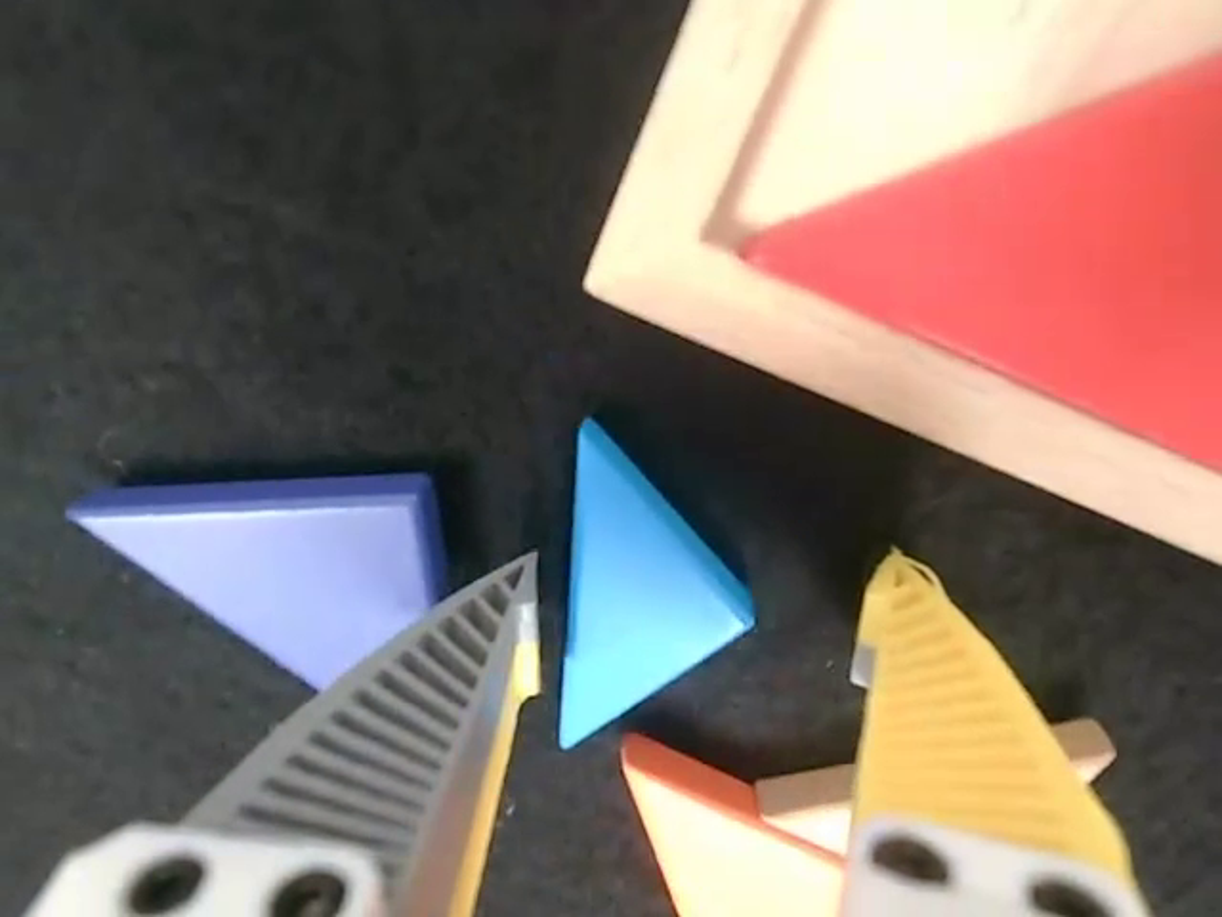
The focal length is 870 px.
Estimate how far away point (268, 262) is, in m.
0.106
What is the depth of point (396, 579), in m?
0.117
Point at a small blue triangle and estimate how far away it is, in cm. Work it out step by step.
Pixel: (642, 572)
Edges: (567, 583), (752, 595)
Apparent size = √((752 − 567)² + (595 − 583)²) = 185 px
Actual size ≈ 2.6 cm
Depth = focal length × actual size / apparent size = 870 × 2.6 / 185 = 12.2 cm
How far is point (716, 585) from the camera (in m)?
0.117
